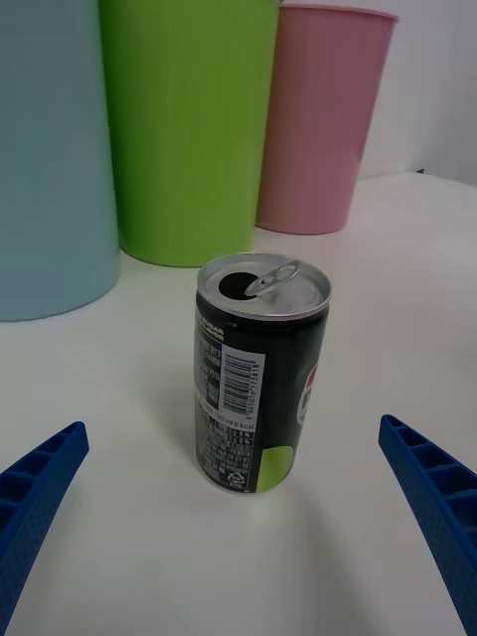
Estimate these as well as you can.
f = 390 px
Input: Does the camera see the light blue bin located at column 50, row 160 at a greater distance than the green bin located at column 184, row 125? Return a boolean.
Output: false
Input: Does the camera see the pink bin located at column 323, row 114 at a greater distance than the aluminum can located at column 257, row 388? Return a boolean.
Output: true
Input: Does the camera see the point at column 73, row 579 at a greater distance than the point at column 261, row 135? Return a boolean.
Output: false
Input: Does the camera see the point at column 435, row 127 at a greater distance than the point at column 275, row 606? Return a boolean.
Output: true
Input: Does the camera see the point at column 315, row 220 at a greater distance than the point at column 249, row 32? Return a boolean.
Output: true
Input: How much distance separates the camera from the point at column 238, row 564?
Output: 159 millimetres
Input: Between the pink bin located at column 323, row 114 and the green bin located at column 184, row 125, how far is it?
Output: 171 millimetres
